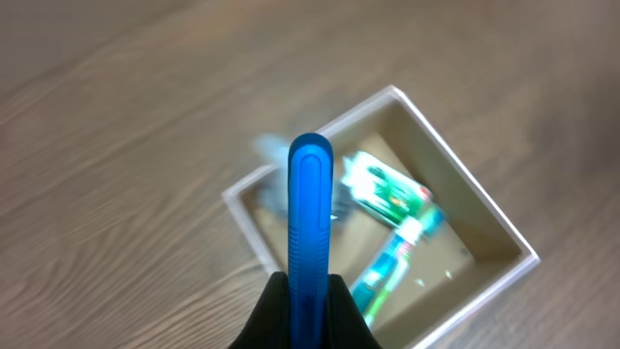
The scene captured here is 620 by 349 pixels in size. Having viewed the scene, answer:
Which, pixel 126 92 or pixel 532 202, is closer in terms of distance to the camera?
pixel 532 202

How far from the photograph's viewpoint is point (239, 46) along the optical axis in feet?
1.43

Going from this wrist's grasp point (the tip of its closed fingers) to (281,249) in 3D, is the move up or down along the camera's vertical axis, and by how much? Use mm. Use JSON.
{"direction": "down", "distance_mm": 50}

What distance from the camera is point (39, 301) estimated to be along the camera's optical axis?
1.157 feet

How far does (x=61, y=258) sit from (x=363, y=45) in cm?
46.1

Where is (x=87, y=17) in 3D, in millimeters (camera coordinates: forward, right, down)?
(461, -331, -234)

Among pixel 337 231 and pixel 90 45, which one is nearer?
pixel 337 231

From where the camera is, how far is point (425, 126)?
28.3 centimetres

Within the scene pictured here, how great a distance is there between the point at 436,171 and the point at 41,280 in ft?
1.50

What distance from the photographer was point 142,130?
407 mm

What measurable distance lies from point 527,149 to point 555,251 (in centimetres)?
12.0

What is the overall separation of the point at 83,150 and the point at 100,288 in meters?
0.18

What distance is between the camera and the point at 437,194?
342 mm

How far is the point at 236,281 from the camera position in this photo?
350mm

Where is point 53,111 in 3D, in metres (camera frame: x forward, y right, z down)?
(0.420, -0.348, -0.086)

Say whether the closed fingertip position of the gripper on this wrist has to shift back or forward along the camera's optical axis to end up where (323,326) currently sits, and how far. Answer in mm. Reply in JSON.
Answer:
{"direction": "back", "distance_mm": 17}

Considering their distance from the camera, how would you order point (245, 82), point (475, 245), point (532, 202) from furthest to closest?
1. point (245, 82)
2. point (532, 202)
3. point (475, 245)

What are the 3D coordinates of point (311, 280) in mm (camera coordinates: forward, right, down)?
(76, 0, 26)

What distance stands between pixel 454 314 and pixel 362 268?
12.1cm

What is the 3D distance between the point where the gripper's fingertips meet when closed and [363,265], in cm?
26.8

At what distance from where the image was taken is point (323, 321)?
0.256ft

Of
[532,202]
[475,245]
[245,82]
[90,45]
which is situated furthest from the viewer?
[90,45]

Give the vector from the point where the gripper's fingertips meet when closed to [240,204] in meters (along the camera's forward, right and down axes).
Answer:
(0.179, -0.060, -0.009)

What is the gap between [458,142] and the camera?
1.261 feet

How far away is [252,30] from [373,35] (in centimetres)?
17.0

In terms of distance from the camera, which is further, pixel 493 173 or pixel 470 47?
pixel 470 47

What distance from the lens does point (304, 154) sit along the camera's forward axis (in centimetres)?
6.9
